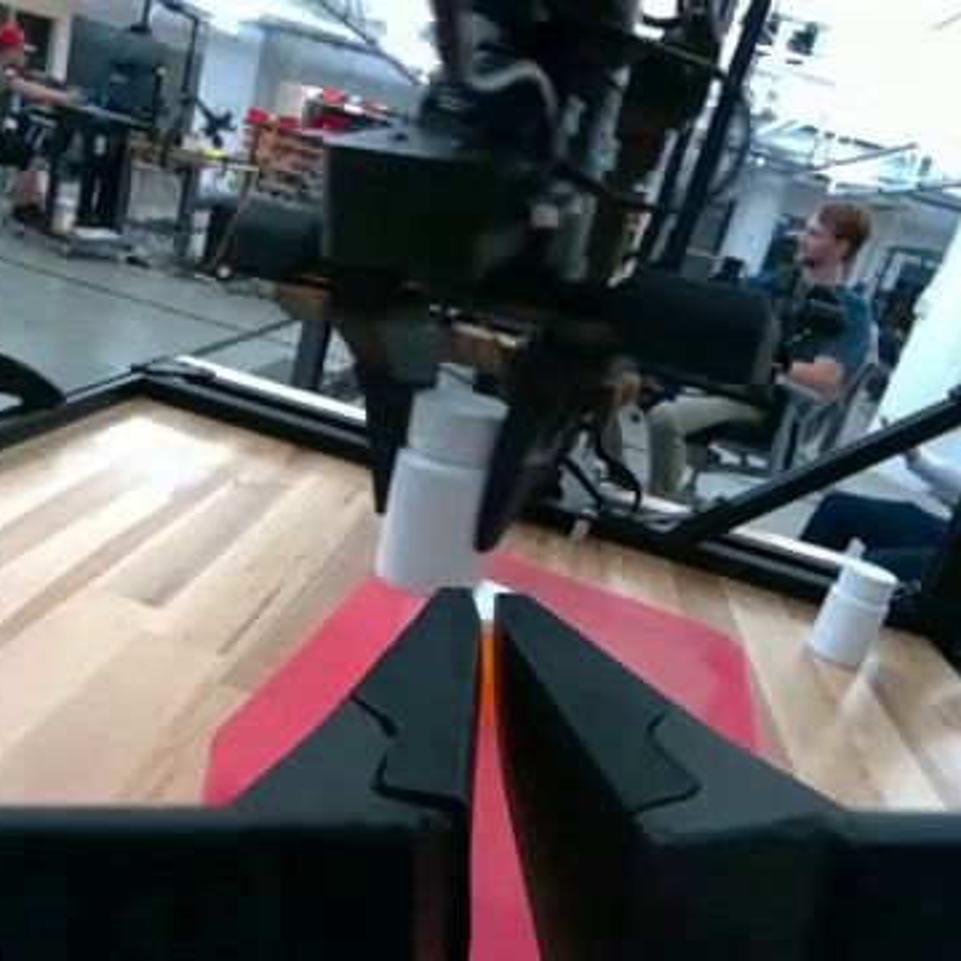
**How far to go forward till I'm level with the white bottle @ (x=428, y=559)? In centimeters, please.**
Estimated 18.6 centimeters.

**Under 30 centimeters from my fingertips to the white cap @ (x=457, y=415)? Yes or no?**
yes

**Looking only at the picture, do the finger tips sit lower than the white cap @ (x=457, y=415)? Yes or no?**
Yes.

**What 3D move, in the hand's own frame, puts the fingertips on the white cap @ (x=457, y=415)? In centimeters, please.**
Using the gripper's own axes, the move from the fingertips to the white cap @ (x=457, y=415) is 0.3 centimeters right, 2.1 centimeters down and 18.7 centimeters forward.

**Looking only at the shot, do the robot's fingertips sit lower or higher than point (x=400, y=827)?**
The robot's fingertips are higher in the shot.

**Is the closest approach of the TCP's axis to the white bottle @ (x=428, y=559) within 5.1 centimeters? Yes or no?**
no

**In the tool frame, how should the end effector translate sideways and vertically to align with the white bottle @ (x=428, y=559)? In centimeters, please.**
It's 0.6 centimeters left and 7.4 centimeters down in the gripper's frame.

